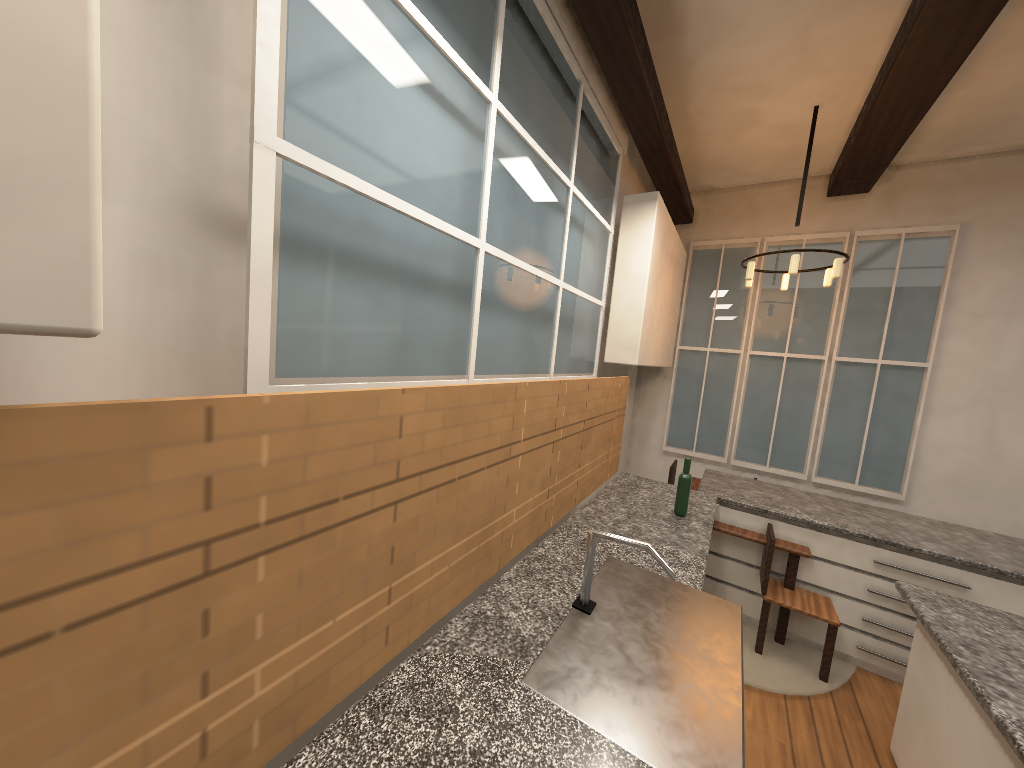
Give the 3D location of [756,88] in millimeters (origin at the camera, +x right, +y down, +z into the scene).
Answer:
(1919, -2319, 2869)

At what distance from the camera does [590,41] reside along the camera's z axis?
211.7cm

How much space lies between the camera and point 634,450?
5150 mm

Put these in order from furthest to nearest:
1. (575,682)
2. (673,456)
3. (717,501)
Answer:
(673,456) → (717,501) → (575,682)

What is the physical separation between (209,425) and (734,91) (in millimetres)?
4042

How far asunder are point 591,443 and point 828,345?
3.301 meters

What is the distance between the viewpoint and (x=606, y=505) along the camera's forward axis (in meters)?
2.557

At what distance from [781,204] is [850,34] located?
6.790 feet

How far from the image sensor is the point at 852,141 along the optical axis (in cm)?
307.4

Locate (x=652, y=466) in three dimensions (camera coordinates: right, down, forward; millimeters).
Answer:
(1932, 1135, 5028)

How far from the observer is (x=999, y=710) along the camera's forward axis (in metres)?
1.253

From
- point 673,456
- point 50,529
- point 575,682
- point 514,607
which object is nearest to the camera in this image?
point 50,529

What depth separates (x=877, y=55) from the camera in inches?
97.67

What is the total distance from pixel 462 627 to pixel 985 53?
4.600m

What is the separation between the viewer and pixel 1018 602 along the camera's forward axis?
2.165 m

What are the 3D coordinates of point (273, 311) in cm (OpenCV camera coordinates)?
(-71.0, -21.6, 108.8)

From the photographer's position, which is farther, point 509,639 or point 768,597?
point 768,597

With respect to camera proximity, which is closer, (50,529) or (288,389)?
(50,529)

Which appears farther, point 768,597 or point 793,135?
point 793,135

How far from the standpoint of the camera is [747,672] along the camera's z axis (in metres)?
2.428

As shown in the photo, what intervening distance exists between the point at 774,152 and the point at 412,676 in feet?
16.591

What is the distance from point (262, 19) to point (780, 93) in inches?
145.23

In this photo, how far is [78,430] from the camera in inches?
21.00
